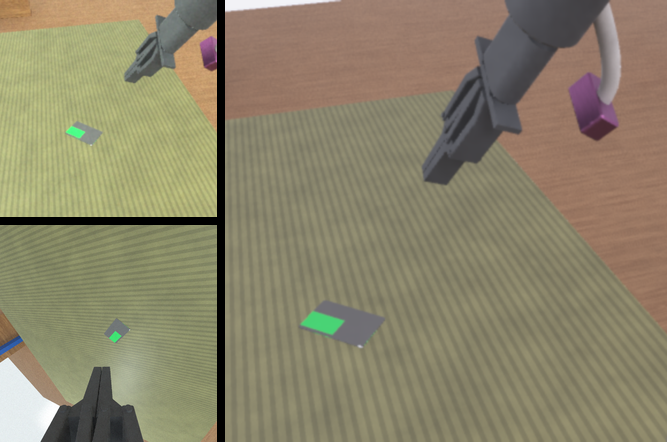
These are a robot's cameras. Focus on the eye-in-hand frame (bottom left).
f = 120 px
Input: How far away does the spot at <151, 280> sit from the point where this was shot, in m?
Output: 0.251
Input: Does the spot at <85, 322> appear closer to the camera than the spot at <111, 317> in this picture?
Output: No
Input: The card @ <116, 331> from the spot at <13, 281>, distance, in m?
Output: 0.446
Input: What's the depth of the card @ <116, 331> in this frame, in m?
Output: 0.371
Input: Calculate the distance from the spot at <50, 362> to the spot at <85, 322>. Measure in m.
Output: 0.507
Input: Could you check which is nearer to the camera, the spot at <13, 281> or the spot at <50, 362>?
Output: spot at <13, 281>
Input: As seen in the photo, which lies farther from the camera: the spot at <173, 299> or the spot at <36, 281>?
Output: spot at <36, 281>
